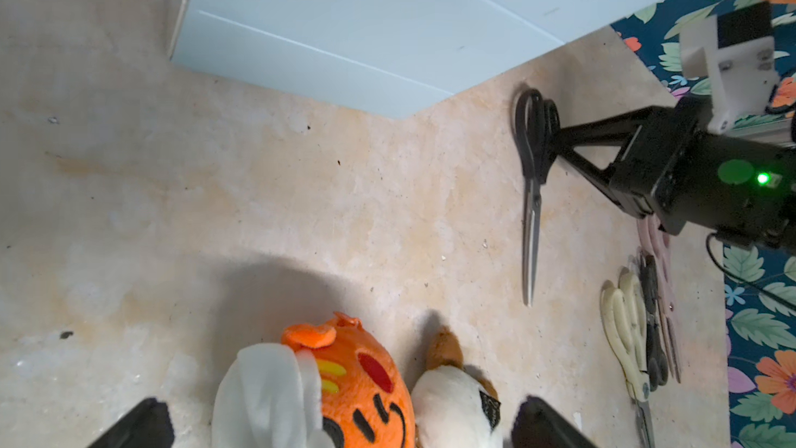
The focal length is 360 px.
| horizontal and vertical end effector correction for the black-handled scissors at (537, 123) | 15.7 cm to the right, 1.1 cm up |
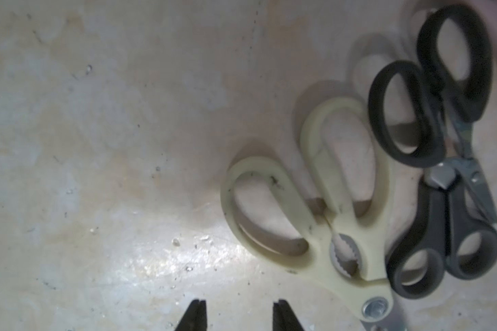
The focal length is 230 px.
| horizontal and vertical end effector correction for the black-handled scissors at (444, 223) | 11.8 cm to the right, 1.4 cm up |
